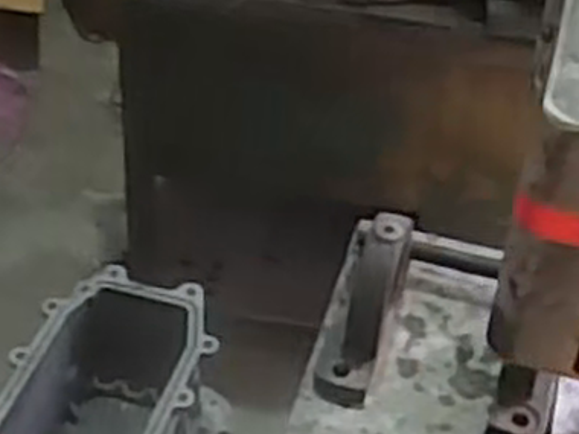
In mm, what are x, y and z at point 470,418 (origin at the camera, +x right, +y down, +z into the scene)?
(123, 136, 783)

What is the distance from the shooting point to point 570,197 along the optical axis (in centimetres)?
31.1

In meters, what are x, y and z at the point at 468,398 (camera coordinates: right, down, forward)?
(0.124, 0.125, 0.797)

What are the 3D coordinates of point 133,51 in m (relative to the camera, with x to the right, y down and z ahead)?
(-0.215, -0.230, 1.582)

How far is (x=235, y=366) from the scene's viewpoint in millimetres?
2022

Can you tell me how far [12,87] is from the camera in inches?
92.33

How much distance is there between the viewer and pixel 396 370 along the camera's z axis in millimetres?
816

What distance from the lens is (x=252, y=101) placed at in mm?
1640

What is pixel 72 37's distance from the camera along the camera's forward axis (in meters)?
2.56

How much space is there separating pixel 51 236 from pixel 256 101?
0.57 m

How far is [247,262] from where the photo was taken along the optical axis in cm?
201.6

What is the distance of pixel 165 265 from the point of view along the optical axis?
1.97 metres

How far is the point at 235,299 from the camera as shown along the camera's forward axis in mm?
2017
